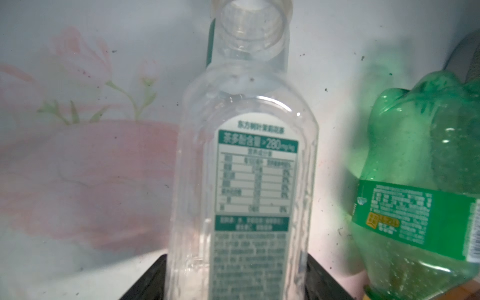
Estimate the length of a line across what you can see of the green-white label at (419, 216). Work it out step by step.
Physical size ≈ 3.0 cm
Edges: (414, 245), (425, 189)
Size in the image = sqrt((425 - 414)^2 + (245 - 189)^2) = 57 px
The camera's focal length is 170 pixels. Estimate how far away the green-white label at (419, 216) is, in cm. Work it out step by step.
Distance = focal length * physical size / size in the image = 170 * 3.0 / 57 = 8.9 cm
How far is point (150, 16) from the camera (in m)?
0.101
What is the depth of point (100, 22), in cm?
9.5
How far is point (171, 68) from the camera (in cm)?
10.5
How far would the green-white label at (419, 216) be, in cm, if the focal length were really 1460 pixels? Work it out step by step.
Distance = focal length * physical size / size in the image = 1460 * 3.0 / 57 = 76.8 cm
